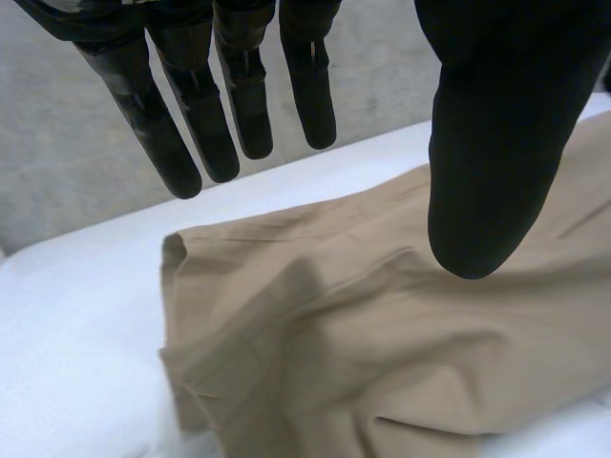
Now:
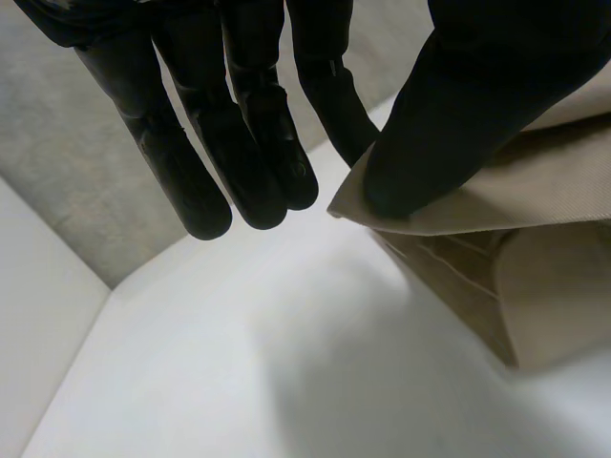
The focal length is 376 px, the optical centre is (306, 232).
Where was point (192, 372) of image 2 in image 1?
[72, 352]
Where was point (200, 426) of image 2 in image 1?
[68, 391]
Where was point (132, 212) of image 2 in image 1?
[49, 191]
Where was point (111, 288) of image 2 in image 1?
[6, 254]
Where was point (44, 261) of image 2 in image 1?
out of view
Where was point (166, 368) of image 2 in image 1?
[50, 345]
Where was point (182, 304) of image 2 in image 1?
[77, 293]
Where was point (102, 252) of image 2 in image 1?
[7, 219]
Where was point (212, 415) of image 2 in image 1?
[79, 385]
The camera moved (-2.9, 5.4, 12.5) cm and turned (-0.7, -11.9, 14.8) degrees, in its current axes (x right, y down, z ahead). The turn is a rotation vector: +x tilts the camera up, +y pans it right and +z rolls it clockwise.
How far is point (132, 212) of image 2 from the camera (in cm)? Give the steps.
Match in image 1: (49, 191)
Lens distortion: small
Without the rotation = (49, 191) rotated by (0.7, 11.9, -14.8) degrees = (148, 242)
Parallax in y = 242 - 212 = 30 px
Pixels from centre = 242 - 232 = 10 px
Depth = (focal length * move down - pixels from centre * move ahead) / parallax = (376 * 5.4 - 10 * 12.5) / 30 = (2030.4 - 125) / 30 = 1905.4 / 30 = 63.5 cm
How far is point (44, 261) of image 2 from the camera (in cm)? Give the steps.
Match in image 1: out of view, so can't triangulate
Depth by eye ~ 54.1 cm
